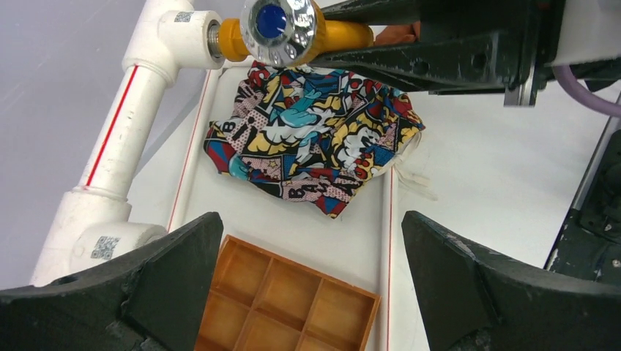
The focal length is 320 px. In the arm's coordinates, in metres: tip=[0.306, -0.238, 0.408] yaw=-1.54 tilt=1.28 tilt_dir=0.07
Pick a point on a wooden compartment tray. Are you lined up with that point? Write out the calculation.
Wooden compartment tray: at (281, 307)
Spot straight below the gripper: (350, 280)
Gap right in the image: about -0.110 m
Gap up in the image: about -0.040 m
Image right, in the arm's axes = (cos(yaw), sin(yaw)) = (cos(-1.54), sin(-1.54)) = (0.031, -1.000)
Image up, in the arm's axes = (-sin(yaw), cos(yaw)) = (1.000, 0.031)
Move = gap right * image right + gap up * image up = -0.110 * (0.031, -1.000) + (-0.040) * (1.000, 0.031) = (-0.043, 0.109) m
Goal = tip + move = (0.306, -0.238) + (-0.043, 0.109) = (0.263, -0.129) m
Length of the move = sqrt((-0.043)^2 + 0.109^2) = 0.117 m
Lined up (within 0.02 m)? 0.117 >= 0.02, so no
